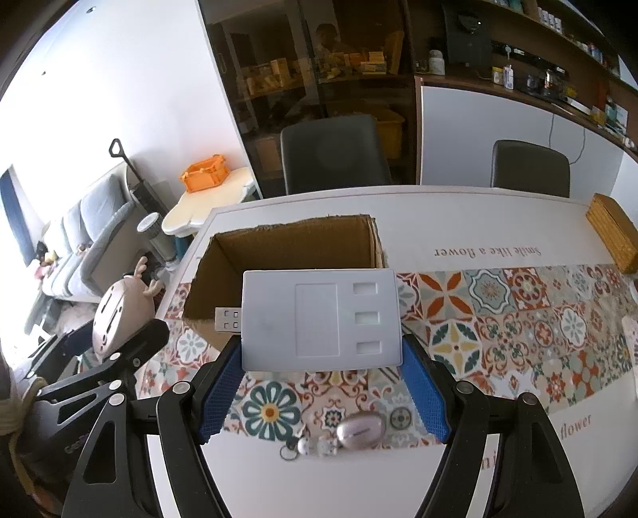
Input: Estimate the true distance between the patterned tile-print mat seen at (518, 319) and the white worktop seen at (497, 224). Tell me briefly.
Output: Estimated: 257 mm.
Input: The white worktop seen at (497, 224) farther than the patterned tile-print mat seen at (518, 319) by? Tell me briefly.
Output: Estimated 147 mm.
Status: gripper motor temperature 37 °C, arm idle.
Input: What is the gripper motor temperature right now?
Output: 37 °C
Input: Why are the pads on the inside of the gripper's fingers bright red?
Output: The pads on the gripper's fingers are blue, not red.
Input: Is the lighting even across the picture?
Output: No, the left side by the sofa is very bright and washed out, while the cabinet at the back is dark.
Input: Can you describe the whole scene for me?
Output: A black gripper with blue pads is over a white table with a patterned tile-print mat, with a flat white device and an open cardboard box in front of it. Dark chairs stand around the table, with a glass-fronted cabinet and a counter behind. A light grey sofa is off to the left in a bright part of the room.
